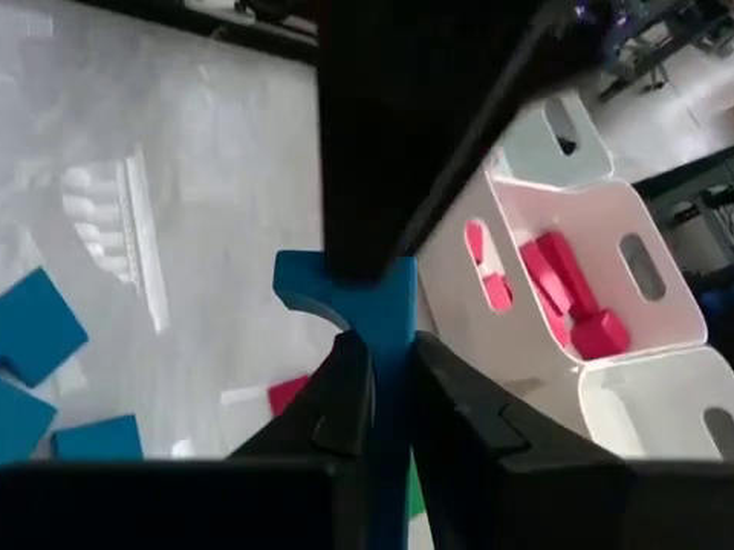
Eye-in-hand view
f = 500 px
Find the distance between the blue arch block seen at (363, 298) and the camera.
1: 0.204 m 2: 0.102 m
=> 2: 0.102 m
What's the camera's distance to the point at (467, 317)?
1: 0.294 m 2: 0.581 m
=> 1: 0.294 m
what depth is the point at (415, 448) at
1: 0.095 m 2: 0.398 m 3: 0.246 m 4: 0.153 m
=> 1: 0.095 m
which one closer to camera, the point at (112, 341) or the point at (632, 323)?
1: the point at (632, 323) 2: the point at (112, 341)
=> 2: the point at (112, 341)
